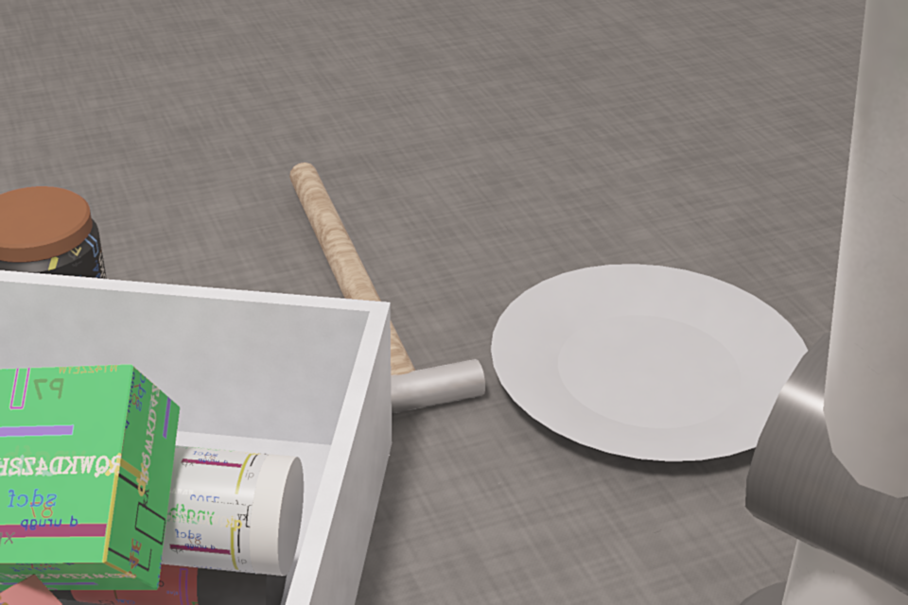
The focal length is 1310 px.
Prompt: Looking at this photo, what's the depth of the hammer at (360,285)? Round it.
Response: ~102 centimetres

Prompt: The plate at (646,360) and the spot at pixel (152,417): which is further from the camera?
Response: the plate at (646,360)

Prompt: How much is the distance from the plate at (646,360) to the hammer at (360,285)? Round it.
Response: ~23 centimetres

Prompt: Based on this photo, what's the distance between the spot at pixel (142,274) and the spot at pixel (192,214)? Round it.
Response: ~10 centimetres

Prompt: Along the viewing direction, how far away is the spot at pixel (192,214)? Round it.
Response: ~115 centimetres

